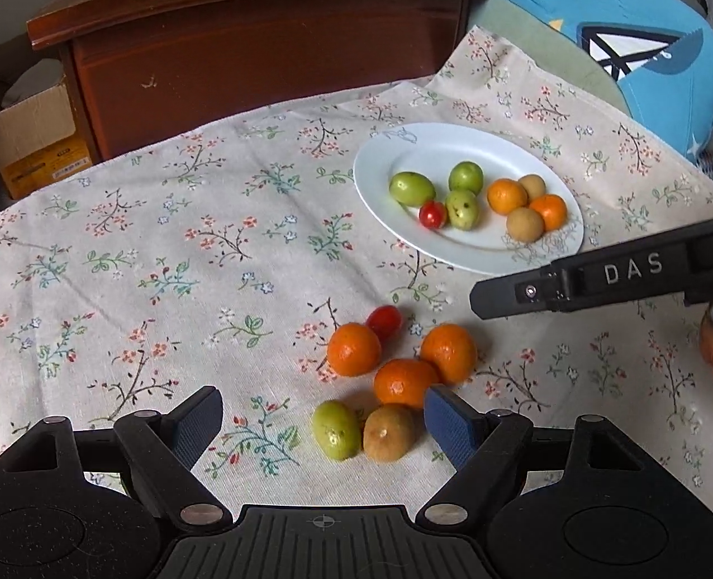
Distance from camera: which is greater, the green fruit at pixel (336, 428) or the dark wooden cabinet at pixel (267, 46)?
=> The dark wooden cabinet
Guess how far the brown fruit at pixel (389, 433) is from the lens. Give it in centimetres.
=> 18.8 centimetres
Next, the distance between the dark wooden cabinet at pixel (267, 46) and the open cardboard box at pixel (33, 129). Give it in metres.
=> 0.302 metres
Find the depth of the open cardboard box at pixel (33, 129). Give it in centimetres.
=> 36.1 centimetres
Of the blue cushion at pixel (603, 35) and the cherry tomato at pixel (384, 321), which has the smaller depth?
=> The cherry tomato
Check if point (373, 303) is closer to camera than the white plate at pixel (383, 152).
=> Yes
